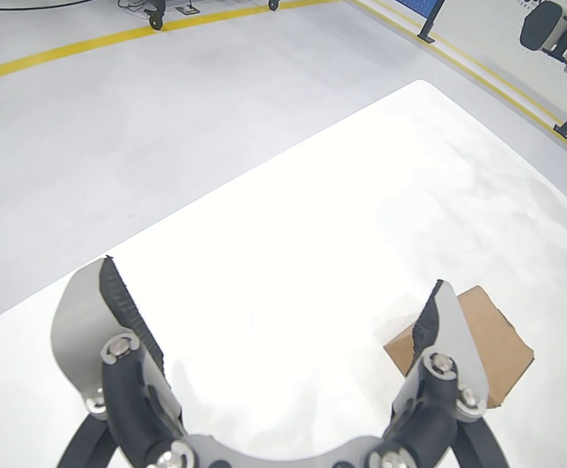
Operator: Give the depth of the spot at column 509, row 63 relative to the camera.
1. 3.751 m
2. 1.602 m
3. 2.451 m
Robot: 3
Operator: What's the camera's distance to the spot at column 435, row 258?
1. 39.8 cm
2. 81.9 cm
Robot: 1
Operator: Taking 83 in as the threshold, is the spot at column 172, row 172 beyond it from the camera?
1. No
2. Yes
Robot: 1
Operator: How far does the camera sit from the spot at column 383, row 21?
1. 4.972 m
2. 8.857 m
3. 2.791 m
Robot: 3
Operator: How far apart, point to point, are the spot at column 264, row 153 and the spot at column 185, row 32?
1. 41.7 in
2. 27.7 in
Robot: 1
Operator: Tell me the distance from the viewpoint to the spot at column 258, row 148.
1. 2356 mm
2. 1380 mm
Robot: 2
